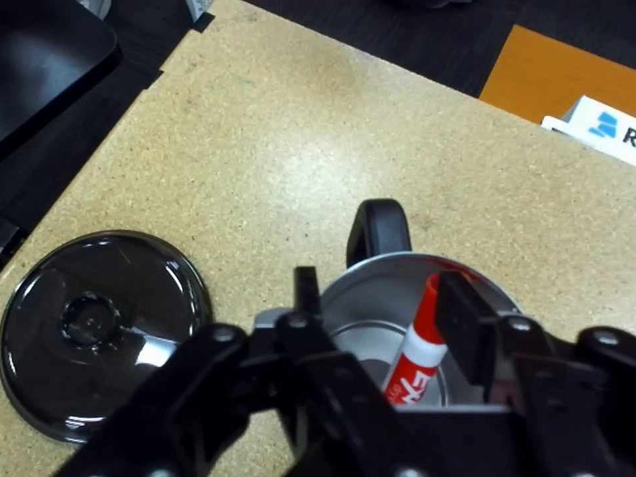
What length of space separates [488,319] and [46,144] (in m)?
1.328

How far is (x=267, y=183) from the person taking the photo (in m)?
0.313

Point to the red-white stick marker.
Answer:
(423, 352)

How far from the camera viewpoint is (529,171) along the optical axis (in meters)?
0.323

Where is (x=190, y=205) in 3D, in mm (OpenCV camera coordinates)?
(-81, -21, 306)

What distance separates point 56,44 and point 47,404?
9.89 inches

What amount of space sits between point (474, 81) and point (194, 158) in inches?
42.65

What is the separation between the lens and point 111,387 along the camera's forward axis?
25.4 cm

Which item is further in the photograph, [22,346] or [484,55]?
[484,55]

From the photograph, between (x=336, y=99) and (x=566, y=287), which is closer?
(x=566, y=287)

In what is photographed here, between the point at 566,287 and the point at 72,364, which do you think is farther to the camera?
the point at 566,287

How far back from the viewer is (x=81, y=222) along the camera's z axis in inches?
11.74

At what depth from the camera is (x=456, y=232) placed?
0.307 m

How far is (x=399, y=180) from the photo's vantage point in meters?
0.317

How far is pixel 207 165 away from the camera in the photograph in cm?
31.6

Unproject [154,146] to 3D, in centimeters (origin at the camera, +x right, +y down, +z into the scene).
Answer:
(-10.9, -6.1, 31.9)

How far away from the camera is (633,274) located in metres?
0.303

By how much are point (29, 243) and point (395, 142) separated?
0.242m
